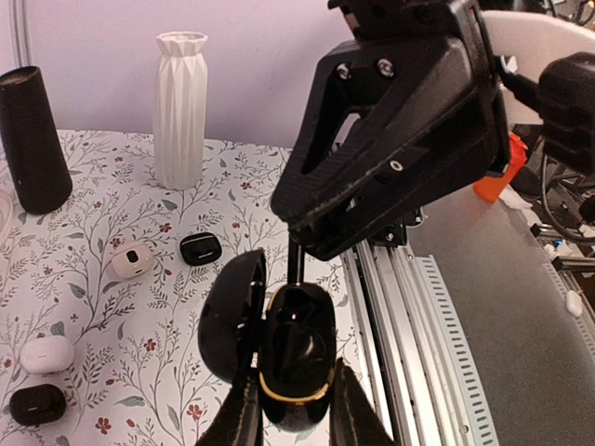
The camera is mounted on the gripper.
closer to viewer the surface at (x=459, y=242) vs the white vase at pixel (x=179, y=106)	The white vase at pixel (x=179, y=106)
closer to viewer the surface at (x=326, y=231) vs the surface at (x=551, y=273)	The surface at (x=326, y=231)
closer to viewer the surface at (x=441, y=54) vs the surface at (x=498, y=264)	The surface at (x=441, y=54)
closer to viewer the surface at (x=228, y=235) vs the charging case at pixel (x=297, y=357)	The charging case at pixel (x=297, y=357)
